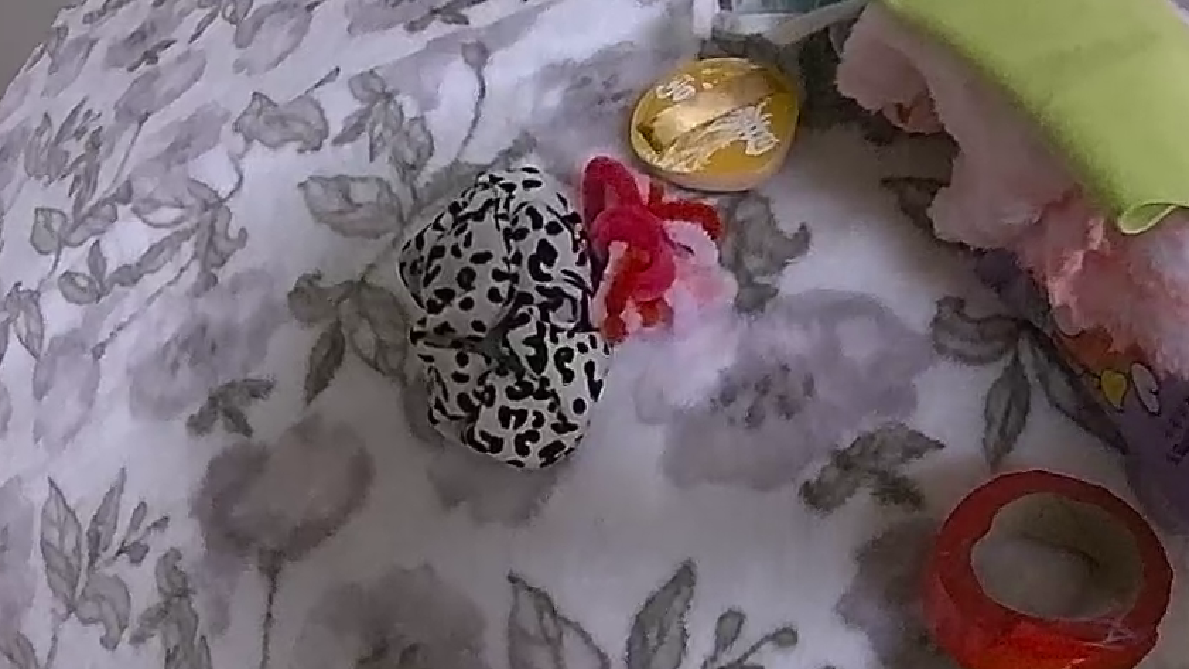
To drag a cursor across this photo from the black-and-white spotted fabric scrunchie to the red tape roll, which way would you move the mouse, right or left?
right

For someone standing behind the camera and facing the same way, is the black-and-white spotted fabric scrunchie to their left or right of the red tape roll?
left

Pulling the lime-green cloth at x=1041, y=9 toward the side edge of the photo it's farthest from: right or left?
left

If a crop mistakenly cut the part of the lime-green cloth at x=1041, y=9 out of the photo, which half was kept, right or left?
left

